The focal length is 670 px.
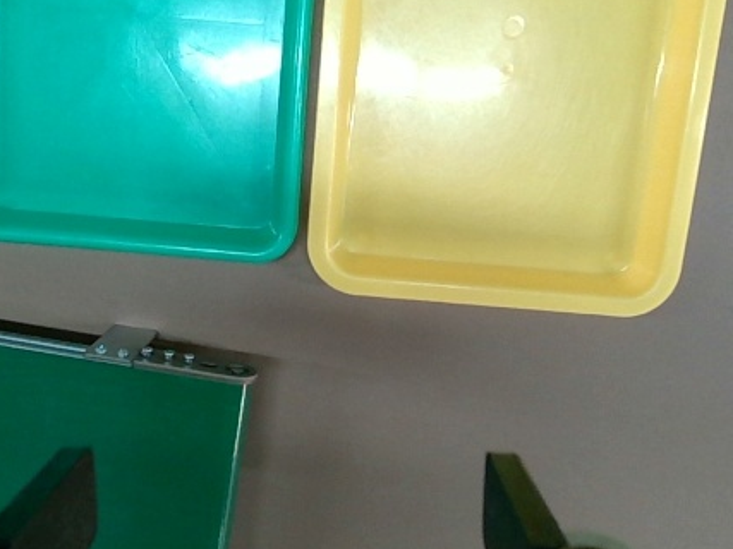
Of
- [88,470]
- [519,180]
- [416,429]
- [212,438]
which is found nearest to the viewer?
[88,470]

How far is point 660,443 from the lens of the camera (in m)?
0.535

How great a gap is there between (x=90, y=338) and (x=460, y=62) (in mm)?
346

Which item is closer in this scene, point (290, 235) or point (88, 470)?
point (88, 470)

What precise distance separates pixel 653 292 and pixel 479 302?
122 millimetres

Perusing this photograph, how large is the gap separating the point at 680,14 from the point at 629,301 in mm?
202

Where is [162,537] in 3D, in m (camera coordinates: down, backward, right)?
(0.183, -0.468, -0.142)

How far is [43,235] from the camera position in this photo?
46.6 centimetres

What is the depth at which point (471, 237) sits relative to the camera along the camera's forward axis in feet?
1.622

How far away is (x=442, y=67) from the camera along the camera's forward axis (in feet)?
1.524

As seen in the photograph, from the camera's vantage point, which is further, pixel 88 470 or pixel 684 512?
pixel 684 512

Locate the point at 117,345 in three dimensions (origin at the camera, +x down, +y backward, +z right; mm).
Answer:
(49, -461, -174)

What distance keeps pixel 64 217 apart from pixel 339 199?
0.670 feet

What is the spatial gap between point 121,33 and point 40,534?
41.5cm

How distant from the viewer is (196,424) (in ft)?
1.479

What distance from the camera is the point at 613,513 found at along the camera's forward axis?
0.547 metres

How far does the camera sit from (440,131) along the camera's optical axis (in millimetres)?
475

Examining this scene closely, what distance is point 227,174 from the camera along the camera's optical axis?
1.571ft

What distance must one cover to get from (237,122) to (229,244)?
3.48 inches

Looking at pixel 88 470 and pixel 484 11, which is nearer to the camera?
pixel 88 470

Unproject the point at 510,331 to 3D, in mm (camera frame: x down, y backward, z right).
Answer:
(43, -511, 108)

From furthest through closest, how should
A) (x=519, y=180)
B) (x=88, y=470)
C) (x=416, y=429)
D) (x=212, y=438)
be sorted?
(x=416, y=429) → (x=519, y=180) → (x=212, y=438) → (x=88, y=470)

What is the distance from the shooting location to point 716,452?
21.17 inches
